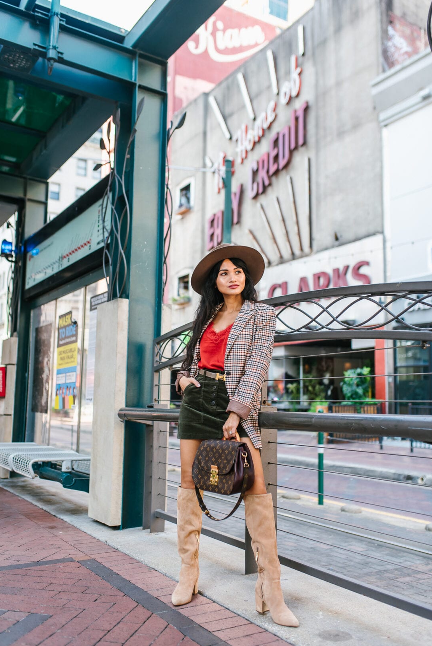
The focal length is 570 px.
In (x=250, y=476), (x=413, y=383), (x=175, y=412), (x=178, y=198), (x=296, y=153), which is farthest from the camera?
(x=178, y=198)

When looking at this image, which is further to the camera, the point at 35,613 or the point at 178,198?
the point at 178,198

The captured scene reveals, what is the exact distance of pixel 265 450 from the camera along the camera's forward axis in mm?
3669

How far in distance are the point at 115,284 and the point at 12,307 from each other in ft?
15.1

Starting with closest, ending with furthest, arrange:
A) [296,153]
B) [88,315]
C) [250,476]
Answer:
1. [250,476]
2. [88,315]
3. [296,153]

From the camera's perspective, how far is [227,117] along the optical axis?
26.2 m

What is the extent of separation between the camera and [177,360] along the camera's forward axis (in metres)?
4.74

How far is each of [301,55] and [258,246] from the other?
7.52 meters

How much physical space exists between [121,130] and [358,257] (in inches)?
546

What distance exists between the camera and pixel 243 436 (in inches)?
126

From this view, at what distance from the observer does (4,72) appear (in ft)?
21.2

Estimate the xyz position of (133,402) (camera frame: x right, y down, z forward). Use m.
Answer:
(-0.77, 0.74, 5.29)

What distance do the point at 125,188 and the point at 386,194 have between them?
1420cm

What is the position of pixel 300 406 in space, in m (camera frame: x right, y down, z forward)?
(3.07, 3.02, 20.68)

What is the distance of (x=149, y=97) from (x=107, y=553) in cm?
433

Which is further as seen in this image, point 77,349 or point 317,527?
point 77,349

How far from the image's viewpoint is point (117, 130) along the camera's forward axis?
19.5 ft

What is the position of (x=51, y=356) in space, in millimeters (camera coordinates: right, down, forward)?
(-2392, 485, 8271)

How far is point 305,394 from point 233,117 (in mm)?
13025

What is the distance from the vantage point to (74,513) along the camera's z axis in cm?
580

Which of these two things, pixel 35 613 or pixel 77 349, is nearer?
pixel 35 613

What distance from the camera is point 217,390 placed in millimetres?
3260

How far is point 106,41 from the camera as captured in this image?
5.62m
